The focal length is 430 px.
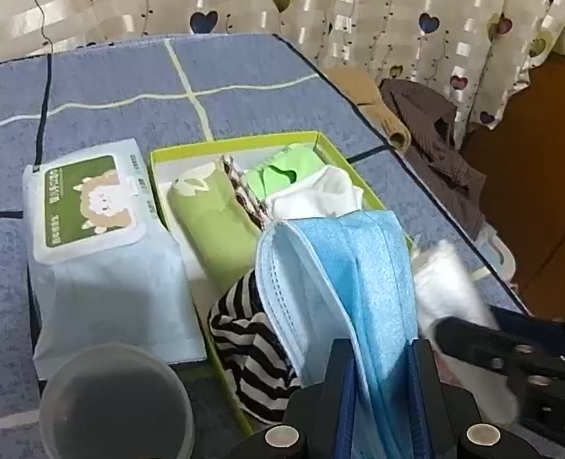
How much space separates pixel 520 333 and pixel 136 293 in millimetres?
193

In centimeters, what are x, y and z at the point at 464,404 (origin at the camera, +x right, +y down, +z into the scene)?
(3.9, 3.9, 8.3)

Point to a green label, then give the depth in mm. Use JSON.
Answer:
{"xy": [70, 206], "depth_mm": 219}

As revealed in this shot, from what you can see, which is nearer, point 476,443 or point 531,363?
point 476,443

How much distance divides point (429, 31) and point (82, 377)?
2.990ft

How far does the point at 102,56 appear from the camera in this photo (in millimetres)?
490

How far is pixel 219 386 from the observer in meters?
0.231

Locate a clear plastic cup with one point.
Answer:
[117,415]

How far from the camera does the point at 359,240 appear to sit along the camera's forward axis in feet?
0.401

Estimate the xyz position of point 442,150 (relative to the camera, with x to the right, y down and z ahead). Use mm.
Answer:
(329, -169, 839)

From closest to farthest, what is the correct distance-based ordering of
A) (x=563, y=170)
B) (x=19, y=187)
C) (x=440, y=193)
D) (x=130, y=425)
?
(x=130, y=425), (x=19, y=187), (x=440, y=193), (x=563, y=170)

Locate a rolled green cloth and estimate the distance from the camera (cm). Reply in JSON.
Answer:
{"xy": [212, 221], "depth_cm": 28.2}

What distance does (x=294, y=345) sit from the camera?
115mm

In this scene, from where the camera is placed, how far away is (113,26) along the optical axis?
578 millimetres

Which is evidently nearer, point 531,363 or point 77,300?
point 531,363

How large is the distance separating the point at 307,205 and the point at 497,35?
77.6 cm

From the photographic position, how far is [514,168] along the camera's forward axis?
37.86 inches

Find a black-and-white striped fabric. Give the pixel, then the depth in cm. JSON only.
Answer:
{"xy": [247, 348], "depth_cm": 19.4}

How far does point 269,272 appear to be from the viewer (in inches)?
4.65

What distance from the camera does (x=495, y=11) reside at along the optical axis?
737 mm

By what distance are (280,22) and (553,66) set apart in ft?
2.086
